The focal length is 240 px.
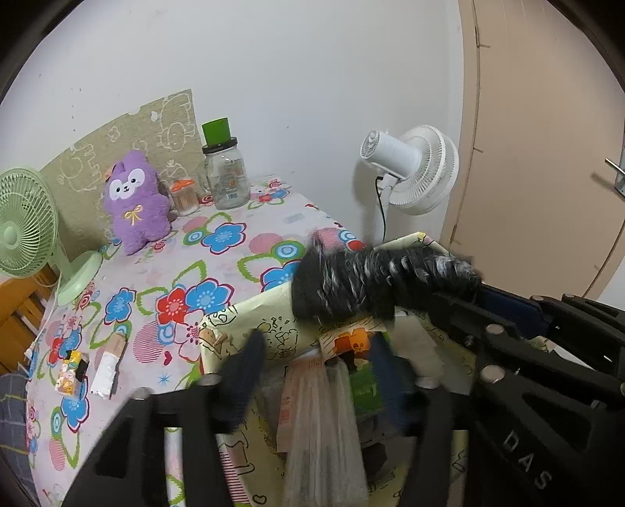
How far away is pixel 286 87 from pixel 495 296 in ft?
2.096

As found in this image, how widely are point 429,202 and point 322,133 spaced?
0.358 m

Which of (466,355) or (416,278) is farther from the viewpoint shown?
(466,355)

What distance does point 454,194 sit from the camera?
1.010 m

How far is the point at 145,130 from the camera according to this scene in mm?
373

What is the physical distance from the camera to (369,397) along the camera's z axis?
0.144 meters

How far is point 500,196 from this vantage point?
76.6 cm

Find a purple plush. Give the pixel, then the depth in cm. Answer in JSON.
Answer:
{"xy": [135, 203], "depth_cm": 36.4}

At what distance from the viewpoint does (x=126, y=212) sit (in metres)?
0.358

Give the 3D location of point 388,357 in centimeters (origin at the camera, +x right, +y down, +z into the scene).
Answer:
(3.0, 3.6, 9.3)

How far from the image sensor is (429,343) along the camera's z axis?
0.184 metres

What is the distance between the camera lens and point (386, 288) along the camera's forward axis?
12.5 centimetres

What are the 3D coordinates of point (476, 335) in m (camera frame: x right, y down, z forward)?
(0.064, 0.025, 0.078)

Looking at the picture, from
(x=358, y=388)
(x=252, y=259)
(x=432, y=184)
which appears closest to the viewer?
(x=358, y=388)

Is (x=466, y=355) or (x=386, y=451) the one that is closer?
(x=386, y=451)

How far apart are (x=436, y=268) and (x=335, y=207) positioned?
0.722m

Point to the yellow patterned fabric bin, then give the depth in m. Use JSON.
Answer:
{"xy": [250, 316], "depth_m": 0.155}

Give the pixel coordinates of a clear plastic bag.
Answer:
(324,421)

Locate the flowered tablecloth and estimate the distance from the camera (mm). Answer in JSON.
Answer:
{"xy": [219, 269], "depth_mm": 332}

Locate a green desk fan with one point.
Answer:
[24,230]

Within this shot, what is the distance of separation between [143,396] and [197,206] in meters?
0.521

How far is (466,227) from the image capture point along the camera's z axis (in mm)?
1029

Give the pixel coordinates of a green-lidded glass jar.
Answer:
(227, 176)
